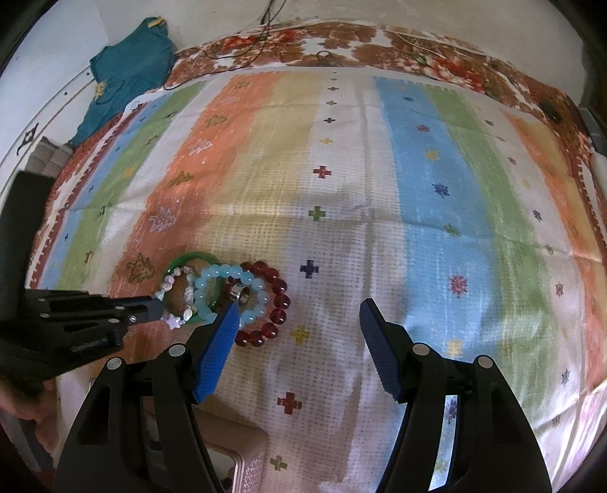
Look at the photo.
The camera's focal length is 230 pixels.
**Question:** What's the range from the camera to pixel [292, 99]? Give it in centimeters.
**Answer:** 34.3 centimeters

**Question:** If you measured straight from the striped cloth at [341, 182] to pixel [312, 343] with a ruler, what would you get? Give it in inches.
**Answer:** 6.5 inches

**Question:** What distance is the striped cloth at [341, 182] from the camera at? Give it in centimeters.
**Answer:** 24.2 centimeters

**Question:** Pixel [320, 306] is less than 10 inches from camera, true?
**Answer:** yes

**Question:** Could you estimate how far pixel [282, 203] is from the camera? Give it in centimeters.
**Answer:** 23.6 centimeters

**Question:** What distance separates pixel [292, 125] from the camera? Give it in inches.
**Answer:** 11.9 inches

